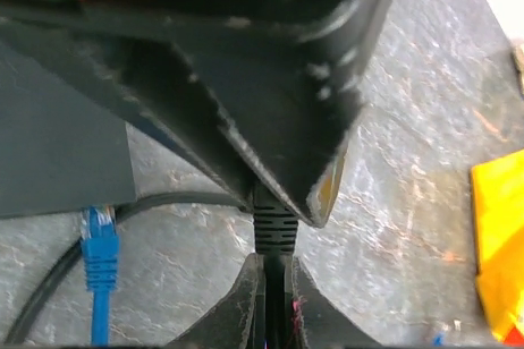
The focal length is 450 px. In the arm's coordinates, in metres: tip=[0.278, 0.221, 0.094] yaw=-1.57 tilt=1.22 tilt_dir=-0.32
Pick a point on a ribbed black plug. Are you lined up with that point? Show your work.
Ribbed black plug: pixel (275, 227)
Going straight down, the gripper lands at: (167, 278)
Gap right in the image ≈ -0.022 m (measured in the arm's xy plane; from this camera angle, the point appears right of the landing spot)
Gap up in the image ≈ 0.007 m
Image right, in the arm's axes = (cos(yaw), sin(yaw)) = (cos(-1.57), sin(-1.57)) = (0.001, -1.000)
Image up, in the arm's axes = (-sin(yaw), cos(yaw)) = (1.000, 0.001)
Move = gap right * image right + gap up * image up = -0.022 * (0.001, -1.000) + 0.007 * (1.000, 0.001) = (0.007, 0.022) m
Target = tip + move = (0.278, 0.221) + (0.007, 0.022) = (0.285, 0.243) m
Length of the move = sqrt(0.007^2 + 0.022^2) = 0.023 m
Lined up (within 0.02 m)? 0.023 >= 0.02, so no
